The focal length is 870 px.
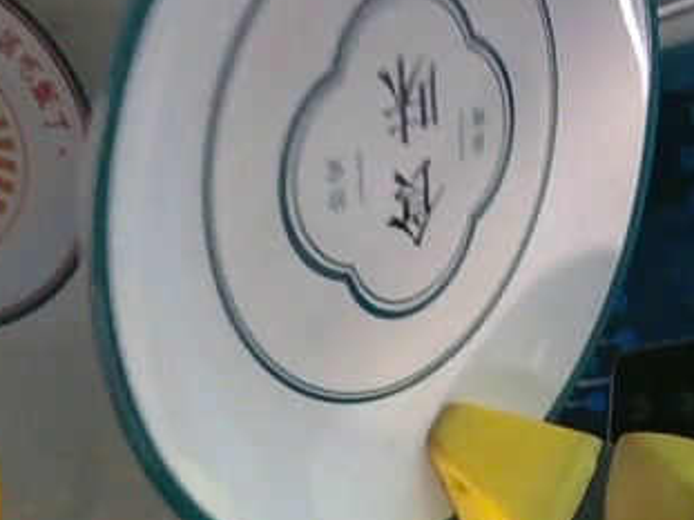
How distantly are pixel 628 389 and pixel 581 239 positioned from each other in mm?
80

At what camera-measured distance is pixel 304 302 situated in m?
0.184

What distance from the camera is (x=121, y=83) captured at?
13.7 centimetres

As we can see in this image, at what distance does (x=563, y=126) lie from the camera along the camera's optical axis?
237 millimetres

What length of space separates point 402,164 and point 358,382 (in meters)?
0.051

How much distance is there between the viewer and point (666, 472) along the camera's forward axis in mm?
84

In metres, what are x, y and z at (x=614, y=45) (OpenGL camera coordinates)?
(0.072, 0.058, -0.234)

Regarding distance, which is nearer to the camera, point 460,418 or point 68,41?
point 460,418

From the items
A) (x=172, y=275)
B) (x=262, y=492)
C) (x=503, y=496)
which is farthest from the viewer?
(x=503, y=496)

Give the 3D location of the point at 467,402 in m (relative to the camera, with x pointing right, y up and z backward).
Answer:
(0.031, -0.037, -0.236)

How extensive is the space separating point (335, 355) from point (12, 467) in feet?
0.936

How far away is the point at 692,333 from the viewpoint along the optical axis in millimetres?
839

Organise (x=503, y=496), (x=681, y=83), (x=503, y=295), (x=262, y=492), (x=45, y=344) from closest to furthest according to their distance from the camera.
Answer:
1. (x=262, y=492)
2. (x=503, y=496)
3. (x=503, y=295)
4. (x=45, y=344)
5. (x=681, y=83)

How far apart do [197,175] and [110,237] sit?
22 millimetres

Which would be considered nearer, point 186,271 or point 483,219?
point 186,271

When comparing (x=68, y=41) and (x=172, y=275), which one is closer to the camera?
(x=172, y=275)

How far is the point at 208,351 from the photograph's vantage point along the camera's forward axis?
0.164 meters

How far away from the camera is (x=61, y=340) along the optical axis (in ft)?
1.496

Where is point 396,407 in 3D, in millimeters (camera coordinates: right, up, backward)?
(11, -35, -216)

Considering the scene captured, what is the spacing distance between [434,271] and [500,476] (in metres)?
0.052

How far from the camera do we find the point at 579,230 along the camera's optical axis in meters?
0.249

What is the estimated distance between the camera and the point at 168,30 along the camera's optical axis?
139 mm

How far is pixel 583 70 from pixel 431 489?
0.116 m
